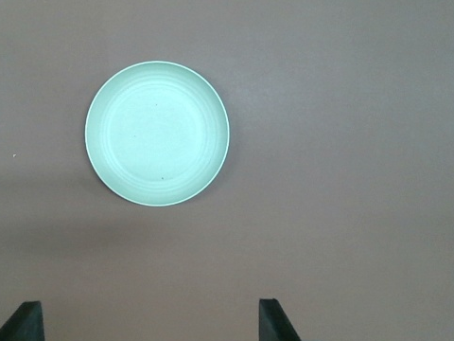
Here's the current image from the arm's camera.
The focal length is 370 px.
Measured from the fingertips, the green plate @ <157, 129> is 44 centimeters away.
